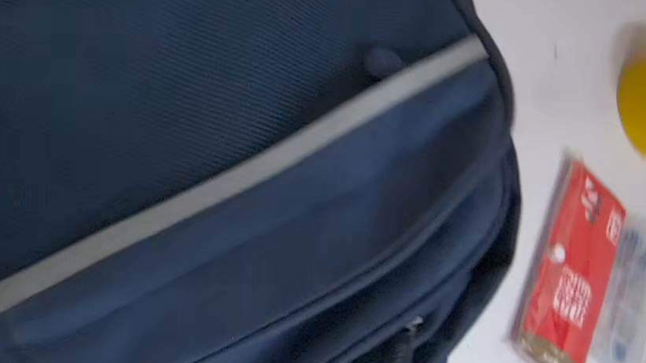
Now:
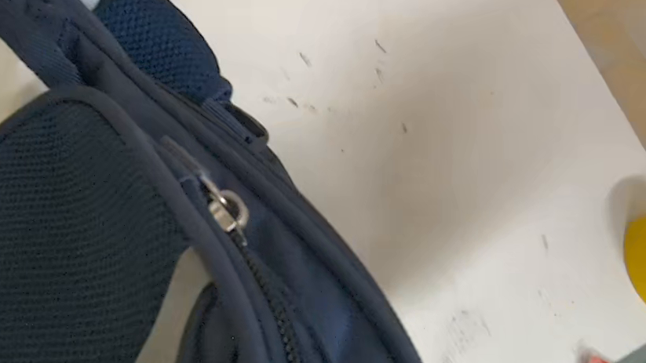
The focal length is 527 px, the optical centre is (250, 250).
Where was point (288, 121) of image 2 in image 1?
out of view
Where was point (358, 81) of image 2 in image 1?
out of view
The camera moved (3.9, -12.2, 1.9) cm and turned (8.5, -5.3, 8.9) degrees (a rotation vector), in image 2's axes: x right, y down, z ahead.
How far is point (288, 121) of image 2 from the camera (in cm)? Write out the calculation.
Same point in image 1: out of view, so can't triangulate
Depth ≈ 36.9 cm
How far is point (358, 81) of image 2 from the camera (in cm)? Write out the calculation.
Same point in image 1: out of view, so can't triangulate
Depth ≈ 39.8 cm
